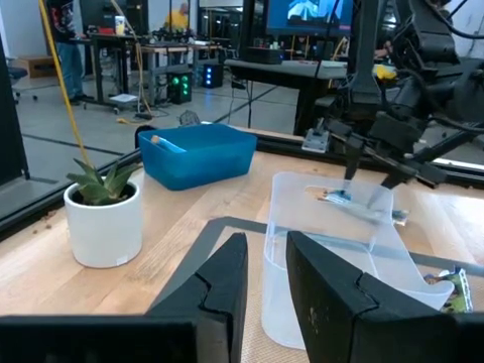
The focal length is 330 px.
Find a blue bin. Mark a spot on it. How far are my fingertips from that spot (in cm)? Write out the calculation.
Where the fingertips would meet: pixel (265, 241), depth ≈ 11.0 cm
Blue bin: pixel (204, 136), depth ≈ 65.7 cm
Forward = object depth − fingertip depth = 65.7 − 11.0 = 54.7 cm
Right of the fingertips ≈ -7.1 cm
Down from the fingertips ≈ -11.6 cm
Straight-line distance = √(forward² + right² + down²) = √(54.7² + (-7.1)² + (-11.6)²) = 56.4 cm
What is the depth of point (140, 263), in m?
0.36
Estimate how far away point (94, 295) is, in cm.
31.2
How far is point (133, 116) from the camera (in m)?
3.43
